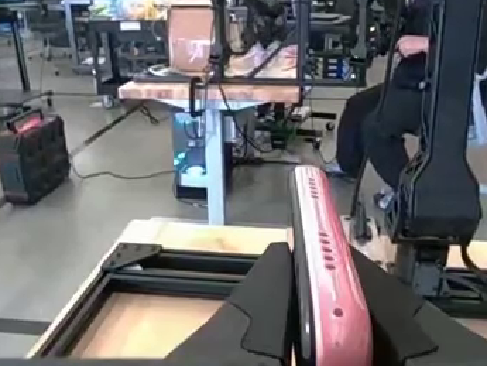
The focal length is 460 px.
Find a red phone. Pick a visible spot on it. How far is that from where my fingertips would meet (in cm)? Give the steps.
Where the fingertips would meet: at (309, 263), depth ≈ 11.0 cm
Red phone: at (335, 349), depth ≈ 6.5 cm
Ahead = object depth − fingertip depth = 6.5 − 11.0 = -4.5 cm
Right of the fingertips ≈ 0.0 cm
Down from the fingertips ≈ 0.5 cm
Distance = √(ahead² + right² + down²) = √((-4.5)² + 0.0² + 0.5²) = 4.5 cm
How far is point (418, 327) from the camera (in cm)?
6.5
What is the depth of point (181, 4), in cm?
222.7
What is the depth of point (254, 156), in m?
3.055
